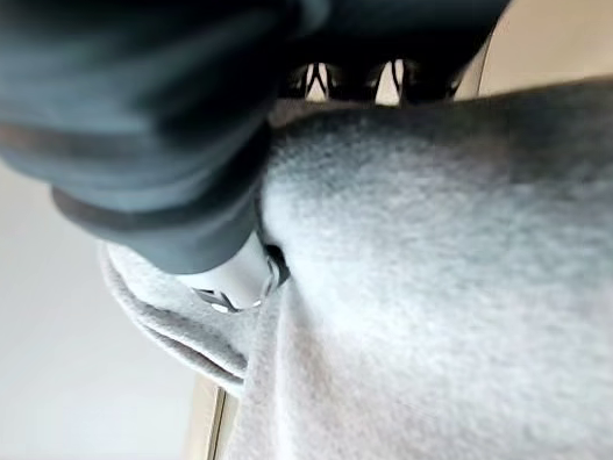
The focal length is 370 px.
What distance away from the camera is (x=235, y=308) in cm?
10.5

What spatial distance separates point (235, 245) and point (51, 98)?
0.152ft

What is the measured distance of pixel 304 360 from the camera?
0.10 m

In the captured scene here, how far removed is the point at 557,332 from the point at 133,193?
0.277 ft

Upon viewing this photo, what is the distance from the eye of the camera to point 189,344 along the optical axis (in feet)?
0.36

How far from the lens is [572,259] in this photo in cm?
7.5

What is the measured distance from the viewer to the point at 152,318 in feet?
0.34

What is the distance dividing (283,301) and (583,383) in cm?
7.0

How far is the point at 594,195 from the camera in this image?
0.07 m

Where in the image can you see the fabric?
(462, 309)

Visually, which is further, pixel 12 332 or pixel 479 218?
pixel 12 332

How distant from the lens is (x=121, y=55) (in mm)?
48

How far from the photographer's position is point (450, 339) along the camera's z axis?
8.5 centimetres

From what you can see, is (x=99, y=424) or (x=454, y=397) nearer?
(x=454, y=397)

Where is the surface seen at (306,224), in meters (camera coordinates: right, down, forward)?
(0.000, -0.001, 0.095)

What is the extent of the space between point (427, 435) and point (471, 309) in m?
0.03

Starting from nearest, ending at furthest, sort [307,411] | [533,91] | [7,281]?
[533,91], [307,411], [7,281]

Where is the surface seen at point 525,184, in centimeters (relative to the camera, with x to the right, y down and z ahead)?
(4.2, -0.9, 7.7)
